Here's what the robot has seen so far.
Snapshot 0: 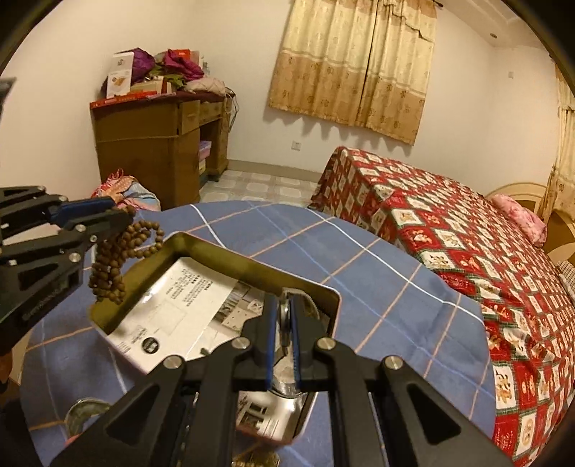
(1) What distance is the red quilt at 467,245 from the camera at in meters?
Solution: roughly 0.43 meters
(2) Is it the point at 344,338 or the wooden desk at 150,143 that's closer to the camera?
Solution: the point at 344,338
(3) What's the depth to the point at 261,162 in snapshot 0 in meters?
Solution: roughly 2.17 meters
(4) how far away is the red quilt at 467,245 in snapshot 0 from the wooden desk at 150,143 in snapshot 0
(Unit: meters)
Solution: roughly 1.35 meters
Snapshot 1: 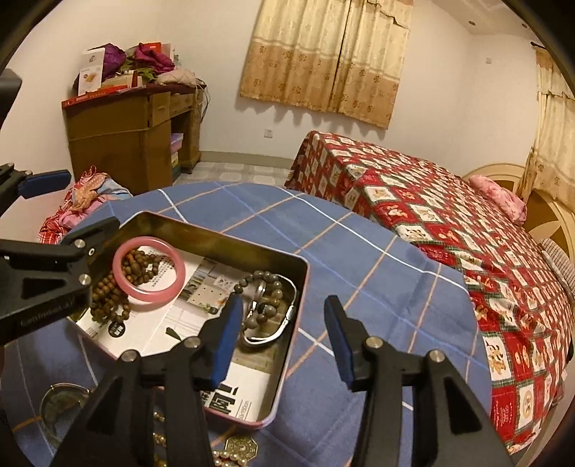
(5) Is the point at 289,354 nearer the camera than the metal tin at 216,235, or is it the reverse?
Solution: the point at 289,354
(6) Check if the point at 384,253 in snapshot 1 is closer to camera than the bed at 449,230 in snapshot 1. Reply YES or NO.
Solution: YES
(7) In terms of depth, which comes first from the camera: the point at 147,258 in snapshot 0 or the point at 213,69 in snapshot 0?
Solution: the point at 147,258 in snapshot 0
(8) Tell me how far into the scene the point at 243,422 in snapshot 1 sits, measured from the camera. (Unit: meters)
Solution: roughly 0.09 meters
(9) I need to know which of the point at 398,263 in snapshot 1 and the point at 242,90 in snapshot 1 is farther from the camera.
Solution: the point at 242,90 in snapshot 1
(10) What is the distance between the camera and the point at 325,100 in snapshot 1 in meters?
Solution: roughly 1.71 meters
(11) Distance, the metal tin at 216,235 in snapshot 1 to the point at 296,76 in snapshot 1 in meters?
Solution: roughly 2.03 meters
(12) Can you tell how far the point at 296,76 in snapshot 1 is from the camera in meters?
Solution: roughly 1.56 meters
